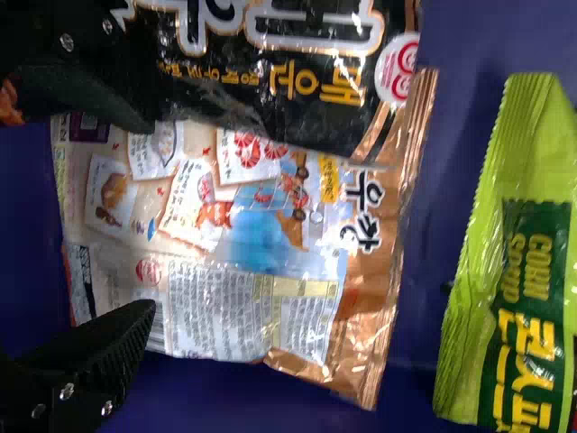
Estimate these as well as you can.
- From where the camera stands, is the spot at 187,261 or the spot at 368,60 closer?
- The spot at 368,60.
- From where the camera stands, is the black bag at pixel 311,95 or the spot at 77,294 closer?
- The black bag at pixel 311,95.
- From where the camera stands, is the spot at 454,96 or the spot at 511,297 closer?
- The spot at 511,297.
- From where the camera stands, is the spot at 526,214 or the spot at 287,410 closer?
- The spot at 526,214.
- How far from the spot at 368,60 is the black bag at pixel 311,95? Give it in meters. Round it.
- ~0.02 m.
- what is distance between the spot at 187,261 and the spot at 287,410
Give it in meters. Round it.
- ~0.10 m.
